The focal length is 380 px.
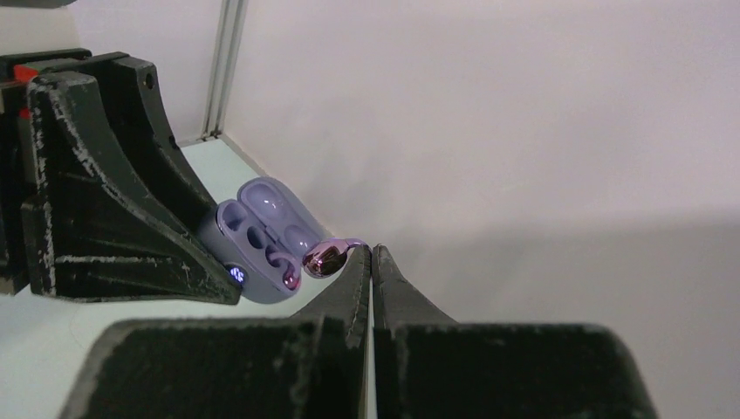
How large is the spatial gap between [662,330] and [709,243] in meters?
0.132

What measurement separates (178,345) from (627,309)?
0.600 meters

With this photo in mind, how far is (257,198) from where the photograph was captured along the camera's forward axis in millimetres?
197

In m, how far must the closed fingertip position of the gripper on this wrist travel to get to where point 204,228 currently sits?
0.090

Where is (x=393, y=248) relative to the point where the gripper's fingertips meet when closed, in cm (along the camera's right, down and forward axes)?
(3.7, 5.1, 53.8)

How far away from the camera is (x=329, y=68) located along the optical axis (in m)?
0.633

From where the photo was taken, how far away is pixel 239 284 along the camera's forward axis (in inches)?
7.66

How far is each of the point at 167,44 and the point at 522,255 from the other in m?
0.694

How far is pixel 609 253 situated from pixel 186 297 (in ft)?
1.653

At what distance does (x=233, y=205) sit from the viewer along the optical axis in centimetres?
18.9

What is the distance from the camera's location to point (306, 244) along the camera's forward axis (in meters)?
0.205

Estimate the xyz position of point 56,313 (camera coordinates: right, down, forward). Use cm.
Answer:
(-38.8, 12.5, 45.4)

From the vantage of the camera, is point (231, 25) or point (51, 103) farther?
point (231, 25)

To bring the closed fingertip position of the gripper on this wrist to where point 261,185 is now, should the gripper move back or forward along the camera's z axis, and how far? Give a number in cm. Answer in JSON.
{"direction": "forward", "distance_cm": 4.8}

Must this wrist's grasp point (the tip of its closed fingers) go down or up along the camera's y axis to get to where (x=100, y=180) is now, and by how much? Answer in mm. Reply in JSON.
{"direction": "up", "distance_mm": 29}

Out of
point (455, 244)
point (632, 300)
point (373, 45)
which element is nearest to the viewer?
point (632, 300)

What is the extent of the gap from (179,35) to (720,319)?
2.967 ft

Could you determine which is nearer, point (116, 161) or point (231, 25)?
point (116, 161)

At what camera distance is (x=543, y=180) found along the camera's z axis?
50.3 cm

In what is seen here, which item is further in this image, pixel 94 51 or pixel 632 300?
pixel 94 51

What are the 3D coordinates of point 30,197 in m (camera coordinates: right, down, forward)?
(-0.138, -0.005, 0.150)

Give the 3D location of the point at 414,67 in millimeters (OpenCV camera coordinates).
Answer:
(61, -211, 549)

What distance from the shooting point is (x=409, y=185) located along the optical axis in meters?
0.622

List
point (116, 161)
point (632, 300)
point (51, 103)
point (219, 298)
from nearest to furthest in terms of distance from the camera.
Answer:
point (51, 103)
point (116, 161)
point (219, 298)
point (632, 300)

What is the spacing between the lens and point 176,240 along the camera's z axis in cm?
17.2

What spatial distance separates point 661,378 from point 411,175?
1.472 feet

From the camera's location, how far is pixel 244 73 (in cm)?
74.9
